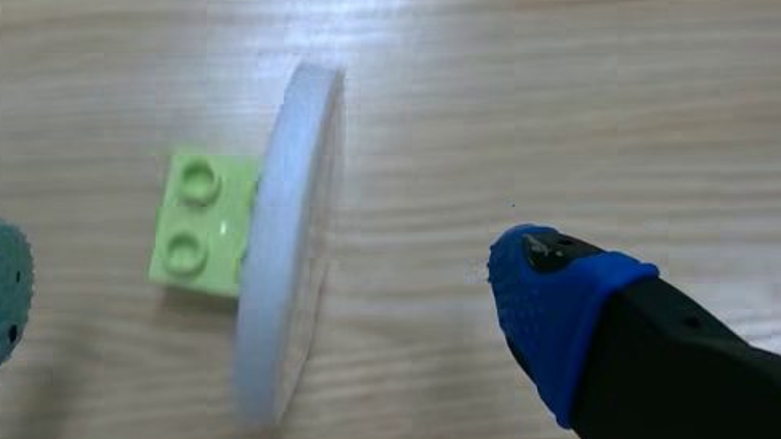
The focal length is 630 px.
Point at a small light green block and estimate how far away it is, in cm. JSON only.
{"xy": [204, 215], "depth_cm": 14.6}
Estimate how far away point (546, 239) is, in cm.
10.6
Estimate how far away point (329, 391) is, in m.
0.17
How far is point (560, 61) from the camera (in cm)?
18.0
